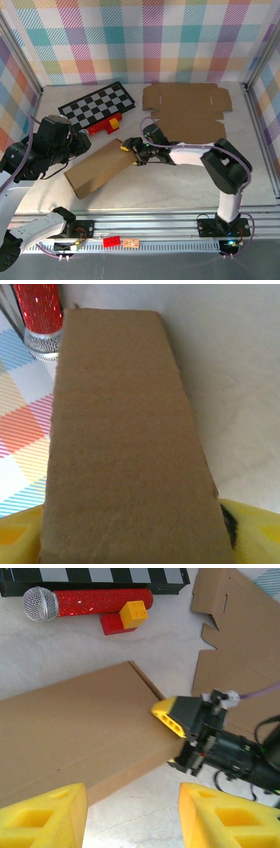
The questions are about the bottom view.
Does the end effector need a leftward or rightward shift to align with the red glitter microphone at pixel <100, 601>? left
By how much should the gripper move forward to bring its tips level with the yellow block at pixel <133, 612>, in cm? 35.0 cm
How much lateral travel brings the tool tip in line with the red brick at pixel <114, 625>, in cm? 3.0 cm left
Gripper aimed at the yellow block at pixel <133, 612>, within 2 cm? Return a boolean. false
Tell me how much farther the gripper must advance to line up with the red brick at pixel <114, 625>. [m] 0.366 m
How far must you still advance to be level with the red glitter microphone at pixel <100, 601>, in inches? 14.0 in
